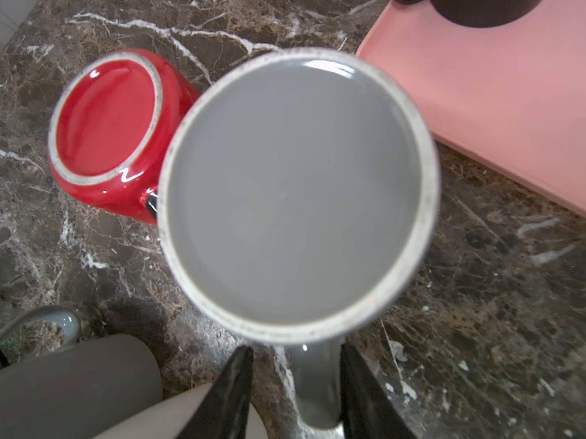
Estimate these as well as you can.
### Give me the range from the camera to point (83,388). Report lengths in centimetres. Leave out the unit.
14.1

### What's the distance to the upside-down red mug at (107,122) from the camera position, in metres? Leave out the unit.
0.124

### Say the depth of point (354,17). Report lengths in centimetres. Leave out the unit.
20.1

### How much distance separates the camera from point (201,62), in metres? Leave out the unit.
0.230

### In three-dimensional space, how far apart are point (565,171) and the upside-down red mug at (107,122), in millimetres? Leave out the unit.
257

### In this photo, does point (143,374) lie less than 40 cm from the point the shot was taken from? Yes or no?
yes

